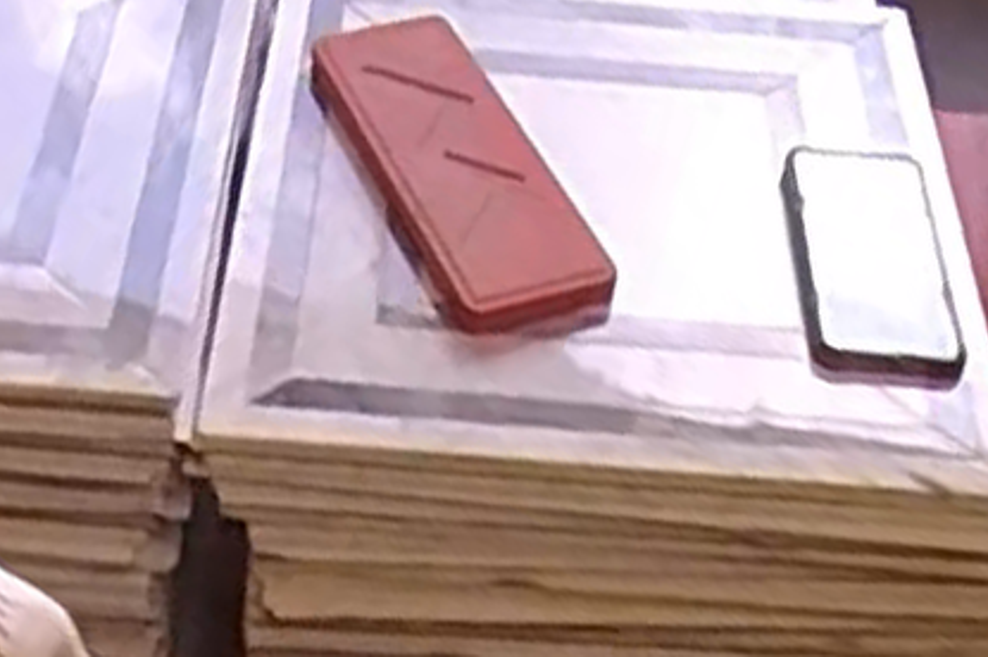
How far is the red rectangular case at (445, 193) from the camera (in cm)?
103.5
